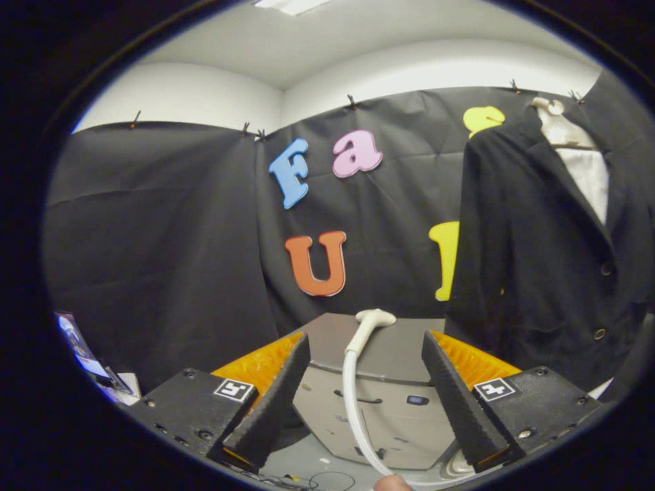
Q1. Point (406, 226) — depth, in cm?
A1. 72.0 cm

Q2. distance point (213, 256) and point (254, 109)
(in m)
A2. 1.000 m

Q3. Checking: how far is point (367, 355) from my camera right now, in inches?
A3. 15.6 in

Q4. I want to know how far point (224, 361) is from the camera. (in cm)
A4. 73.7 cm

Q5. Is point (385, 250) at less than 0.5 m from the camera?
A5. No

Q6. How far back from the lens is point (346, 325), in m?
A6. 0.579 m

